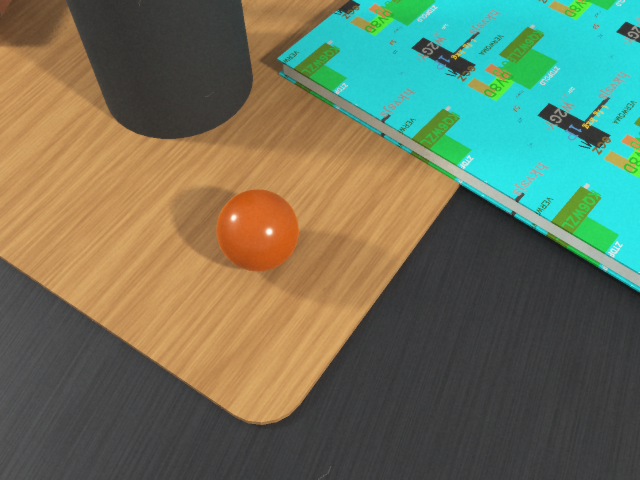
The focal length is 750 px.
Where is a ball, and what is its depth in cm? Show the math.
Location: (257, 230)
Edges: (228, 201), (286, 259)
Span in the image = √((286 − 228)² + (259 − 201)²) = 82 px
Physical span ≈ 3.0 cm
Depth = focal length × physical span ÷ span in the image = 750 × 3.0 ÷ 82 = 27.4 cm
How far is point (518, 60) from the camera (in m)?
0.334
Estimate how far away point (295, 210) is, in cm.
30.5
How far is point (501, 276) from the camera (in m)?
0.287
